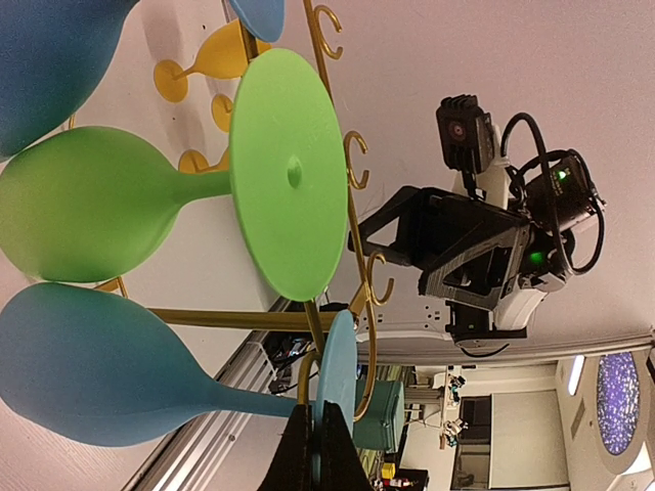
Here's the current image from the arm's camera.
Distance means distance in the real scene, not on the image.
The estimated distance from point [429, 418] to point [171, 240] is 500.8 cm.
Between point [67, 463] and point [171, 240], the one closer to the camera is point [67, 463].
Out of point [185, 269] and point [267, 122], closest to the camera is point [267, 122].
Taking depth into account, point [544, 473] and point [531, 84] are 543.0 cm apart.
